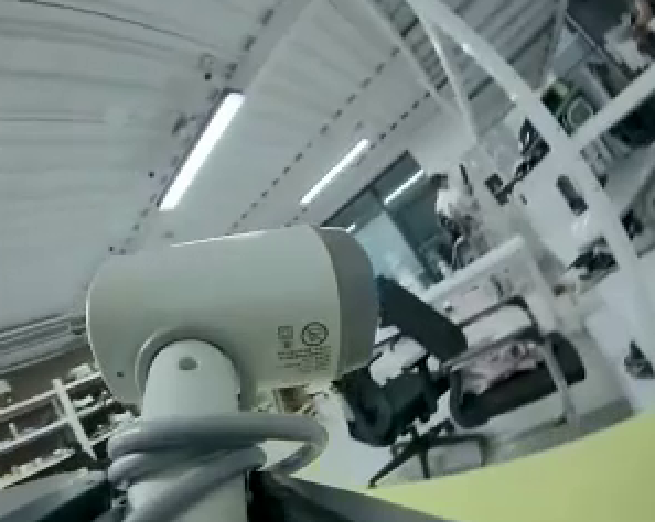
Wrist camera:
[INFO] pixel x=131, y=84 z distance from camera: 73.1 inches.
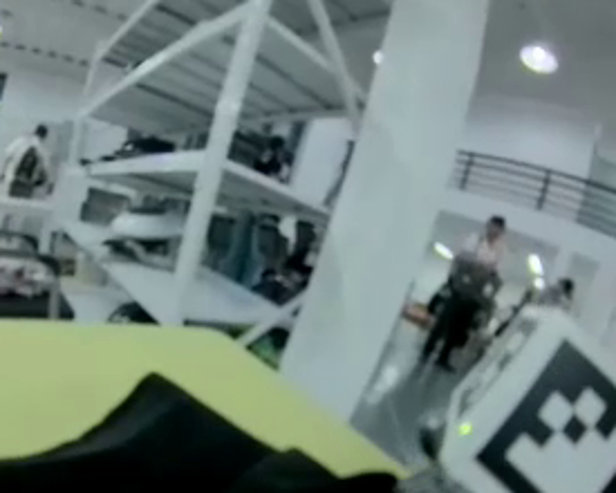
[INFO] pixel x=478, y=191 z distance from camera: 286.4 inches.
